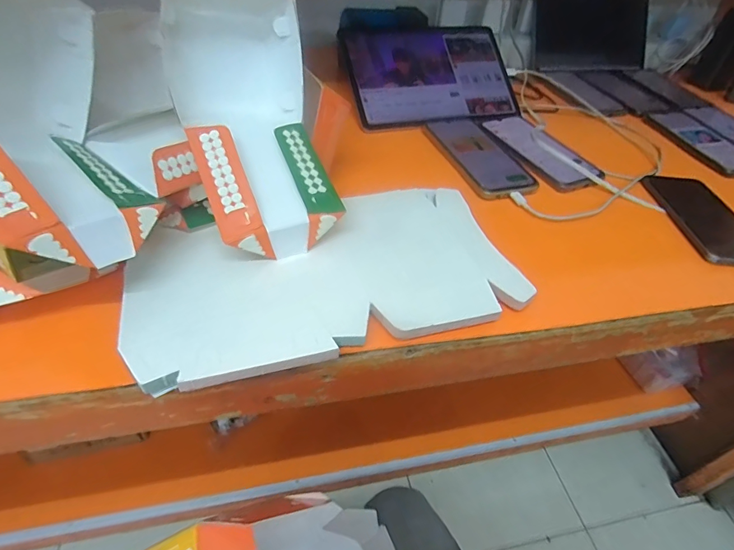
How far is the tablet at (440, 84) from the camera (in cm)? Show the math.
Edge pixels: (349, 79), (504, 65)
Actual size across the view ≈ 22.8 cm
Size in the image = √((504 − 349)² + (79 − 65)²) = 156 px
Focal length ≈ 420 px
Distance = focal length × actual size / size in the image = 420 × 22.8 / 156 = 61.4 cm
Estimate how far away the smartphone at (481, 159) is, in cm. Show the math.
Edge pixels: (425, 125), (537, 188)
Actual size across the view ≈ 16.5 cm
Size in the image = √((537 − 425)² + (188 − 125)²) = 129 px
Distance = focal length × actual size / size in the image = 420 × 16.5 / 129 = 53.7 cm
